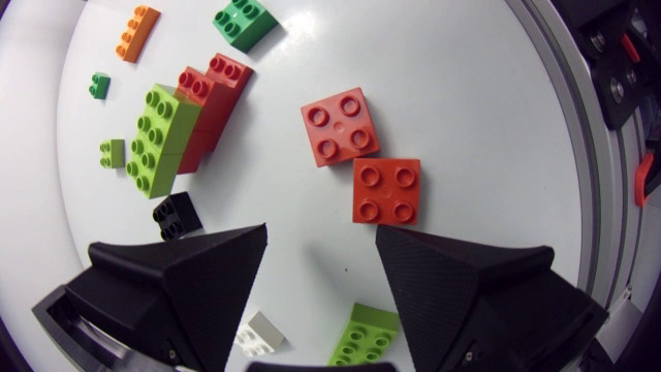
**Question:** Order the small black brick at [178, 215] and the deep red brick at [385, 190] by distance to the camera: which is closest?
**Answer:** deep red brick

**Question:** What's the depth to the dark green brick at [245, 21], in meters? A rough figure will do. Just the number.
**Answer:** 0.12

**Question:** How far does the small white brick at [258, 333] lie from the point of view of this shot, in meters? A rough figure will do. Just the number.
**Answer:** 0.14

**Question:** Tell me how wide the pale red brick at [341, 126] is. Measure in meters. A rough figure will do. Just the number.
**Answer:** 0.03

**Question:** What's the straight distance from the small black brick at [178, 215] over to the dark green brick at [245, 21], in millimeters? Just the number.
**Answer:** 138

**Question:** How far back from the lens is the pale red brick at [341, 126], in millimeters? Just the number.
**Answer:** 108

